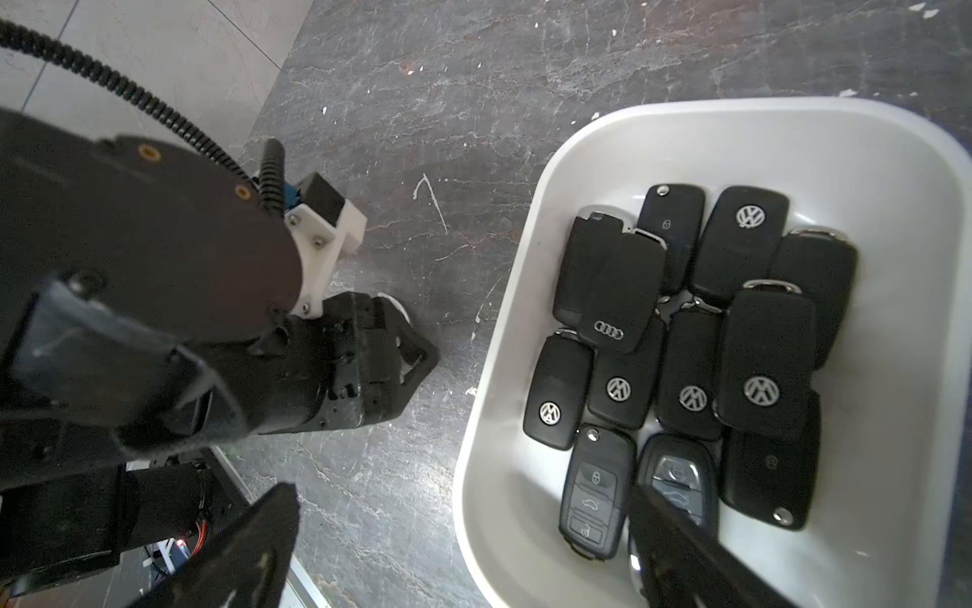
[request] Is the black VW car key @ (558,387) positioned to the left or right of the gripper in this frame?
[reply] Right!
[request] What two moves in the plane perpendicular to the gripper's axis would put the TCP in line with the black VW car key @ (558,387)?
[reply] 5.5 centimeters right, 4.9 centimeters down.
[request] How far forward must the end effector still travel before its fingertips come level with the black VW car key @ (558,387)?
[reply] Approx. 10.5 centimeters.
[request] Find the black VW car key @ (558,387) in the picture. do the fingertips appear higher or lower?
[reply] Lower.
